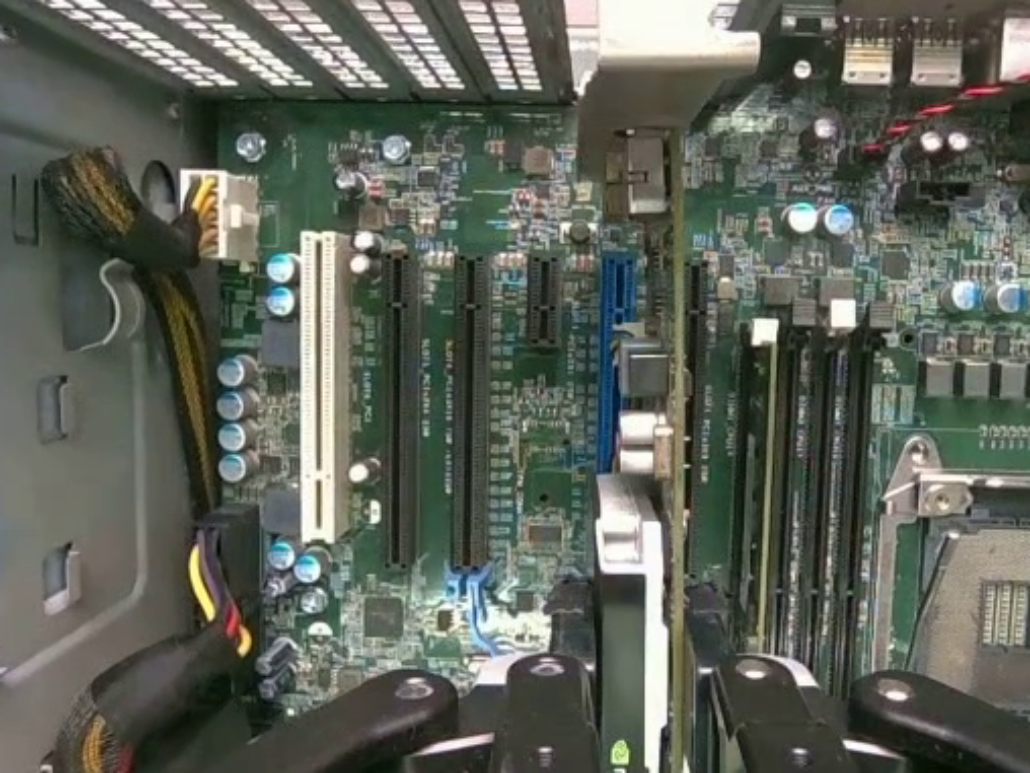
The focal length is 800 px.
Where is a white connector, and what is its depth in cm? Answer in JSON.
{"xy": [230, 238], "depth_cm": 20.9}
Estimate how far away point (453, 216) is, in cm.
22.8
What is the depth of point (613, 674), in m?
0.131
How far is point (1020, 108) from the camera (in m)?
0.212
